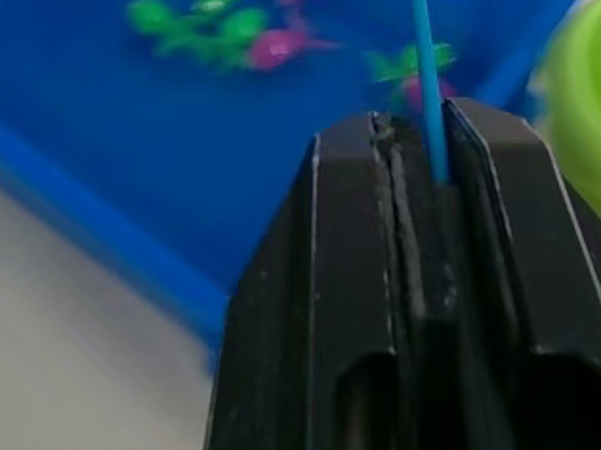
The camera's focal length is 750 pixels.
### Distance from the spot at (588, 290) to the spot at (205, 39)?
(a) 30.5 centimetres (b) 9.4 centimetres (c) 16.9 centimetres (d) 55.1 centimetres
(a)

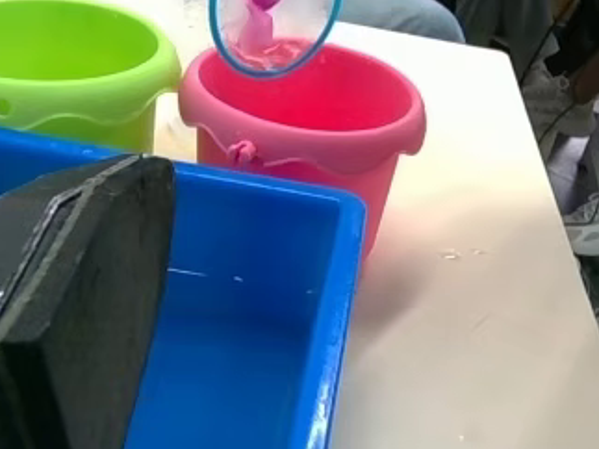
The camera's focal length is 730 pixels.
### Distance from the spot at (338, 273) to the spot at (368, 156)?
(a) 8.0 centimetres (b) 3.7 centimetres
(a)

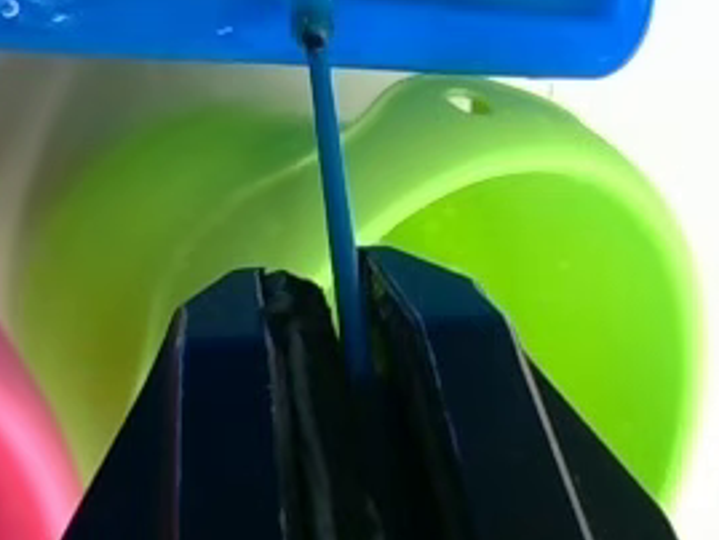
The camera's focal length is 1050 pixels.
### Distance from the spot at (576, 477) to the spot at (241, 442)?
2.1 centimetres

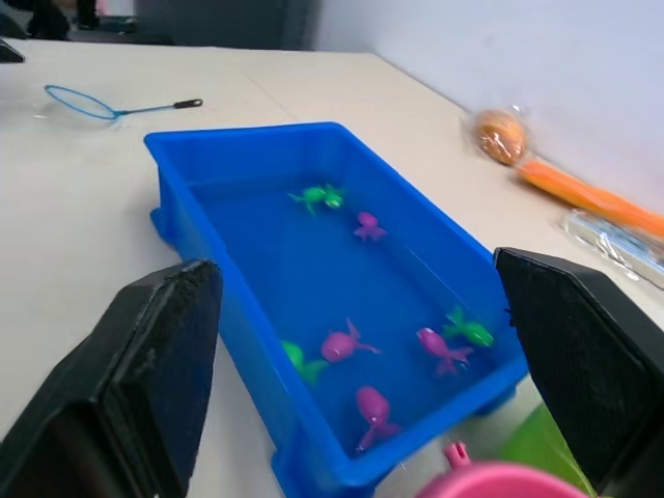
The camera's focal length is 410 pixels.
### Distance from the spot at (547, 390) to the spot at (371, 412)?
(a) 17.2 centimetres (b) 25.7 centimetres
(a)

